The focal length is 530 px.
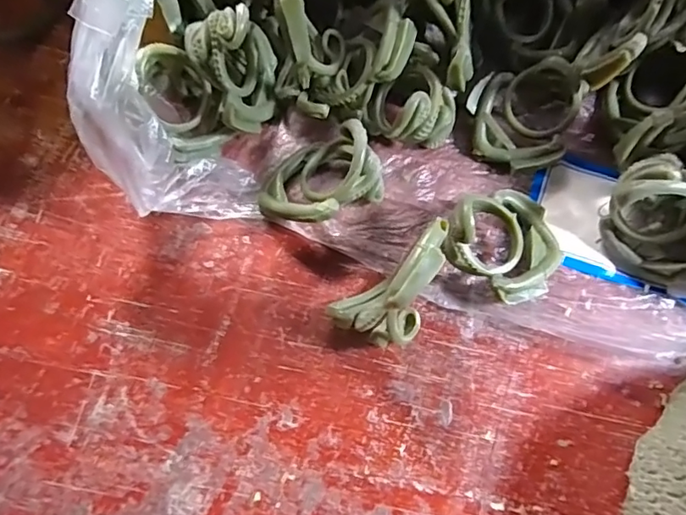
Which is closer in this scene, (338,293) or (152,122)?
(152,122)

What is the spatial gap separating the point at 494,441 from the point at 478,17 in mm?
133

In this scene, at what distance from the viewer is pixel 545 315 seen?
0.159 metres

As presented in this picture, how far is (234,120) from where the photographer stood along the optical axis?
16.0 centimetres

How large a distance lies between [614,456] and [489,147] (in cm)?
9.8

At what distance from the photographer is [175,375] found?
0.154 metres

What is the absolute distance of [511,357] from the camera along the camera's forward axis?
0.516 feet

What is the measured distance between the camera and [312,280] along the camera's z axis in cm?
16.4

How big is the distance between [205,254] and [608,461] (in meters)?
0.132

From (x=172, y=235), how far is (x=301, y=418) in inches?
2.72

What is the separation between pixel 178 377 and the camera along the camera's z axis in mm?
154

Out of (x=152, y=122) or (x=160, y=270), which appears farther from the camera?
(x=160, y=270)

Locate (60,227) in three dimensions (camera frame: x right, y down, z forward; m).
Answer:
(-0.089, -0.009, 0.168)

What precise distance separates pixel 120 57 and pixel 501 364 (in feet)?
0.432

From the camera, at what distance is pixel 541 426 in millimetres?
151

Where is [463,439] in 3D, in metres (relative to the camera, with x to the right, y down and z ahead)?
(0.034, 0.051, 0.150)

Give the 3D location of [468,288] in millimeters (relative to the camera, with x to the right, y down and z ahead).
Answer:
(39, 9, 163)

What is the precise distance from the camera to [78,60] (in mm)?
125

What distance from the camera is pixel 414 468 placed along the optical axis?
0.147 m

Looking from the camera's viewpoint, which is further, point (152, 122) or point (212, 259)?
point (212, 259)
